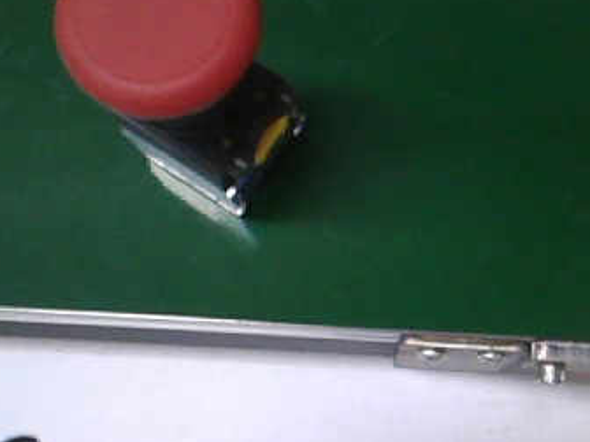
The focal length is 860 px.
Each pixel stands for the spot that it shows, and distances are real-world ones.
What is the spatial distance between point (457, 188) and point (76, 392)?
0.483 ft

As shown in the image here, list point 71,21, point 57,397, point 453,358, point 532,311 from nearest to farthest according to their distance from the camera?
point 71,21 → point 532,311 → point 453,358 → point 57,397

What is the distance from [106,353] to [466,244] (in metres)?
0.134

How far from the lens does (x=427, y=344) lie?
0.220 m

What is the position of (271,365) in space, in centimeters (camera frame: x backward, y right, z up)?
(-28.6, -0.8, -4.8)

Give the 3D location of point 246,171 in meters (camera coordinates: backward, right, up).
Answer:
(-0.209, -0.012, 0.012)

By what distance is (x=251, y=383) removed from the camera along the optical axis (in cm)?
28.6

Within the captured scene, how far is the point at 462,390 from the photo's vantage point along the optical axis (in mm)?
279

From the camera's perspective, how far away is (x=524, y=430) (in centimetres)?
27.4

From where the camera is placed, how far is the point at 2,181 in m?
0.235

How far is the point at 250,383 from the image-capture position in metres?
0.286

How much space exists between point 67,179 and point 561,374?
5.50 inches

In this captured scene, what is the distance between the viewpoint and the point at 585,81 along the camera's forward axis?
23.1cm

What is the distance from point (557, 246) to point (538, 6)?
67 millimetres

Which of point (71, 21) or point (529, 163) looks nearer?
point (71, 21)

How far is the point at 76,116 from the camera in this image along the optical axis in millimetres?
238

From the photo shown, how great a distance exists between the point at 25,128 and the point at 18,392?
9.9cm

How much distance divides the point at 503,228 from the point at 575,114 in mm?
37

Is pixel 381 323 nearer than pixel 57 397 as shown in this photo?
Yes

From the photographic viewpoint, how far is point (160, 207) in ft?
0.755

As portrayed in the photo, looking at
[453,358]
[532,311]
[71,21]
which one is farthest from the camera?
[453,358]

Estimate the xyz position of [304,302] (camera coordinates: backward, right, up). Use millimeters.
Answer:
(-221, 2, -21)
